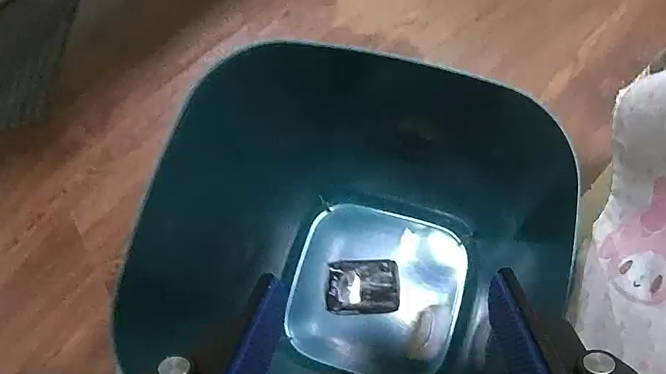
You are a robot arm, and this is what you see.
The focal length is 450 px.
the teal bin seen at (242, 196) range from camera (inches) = 13.6
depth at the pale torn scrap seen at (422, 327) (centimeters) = 44.5
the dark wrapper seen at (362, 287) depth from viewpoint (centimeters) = 44.7
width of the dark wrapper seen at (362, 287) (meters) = 0.075
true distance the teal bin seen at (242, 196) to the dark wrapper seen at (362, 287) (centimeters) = 17.0
